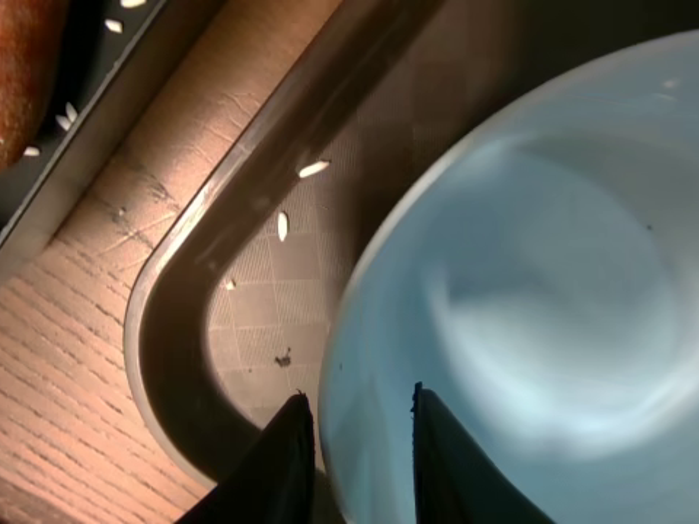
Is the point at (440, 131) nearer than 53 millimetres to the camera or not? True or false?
False
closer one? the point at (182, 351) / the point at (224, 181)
The point at (224, 181)
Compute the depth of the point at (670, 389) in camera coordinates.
~122 millimetres
